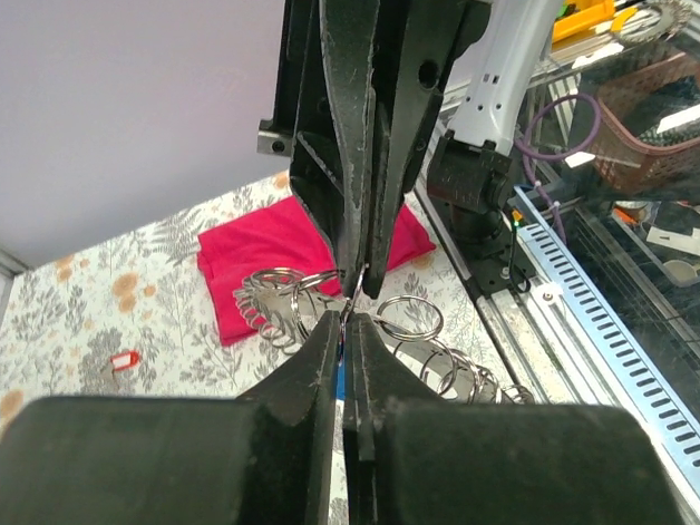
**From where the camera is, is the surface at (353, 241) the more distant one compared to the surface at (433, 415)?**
yes

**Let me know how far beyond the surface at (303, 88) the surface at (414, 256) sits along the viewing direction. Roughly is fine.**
40 cm

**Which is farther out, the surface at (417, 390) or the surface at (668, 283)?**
the surface at (668, 283)

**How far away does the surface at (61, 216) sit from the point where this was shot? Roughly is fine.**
77 cm

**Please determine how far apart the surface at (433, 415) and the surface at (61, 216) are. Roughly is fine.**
90 cm

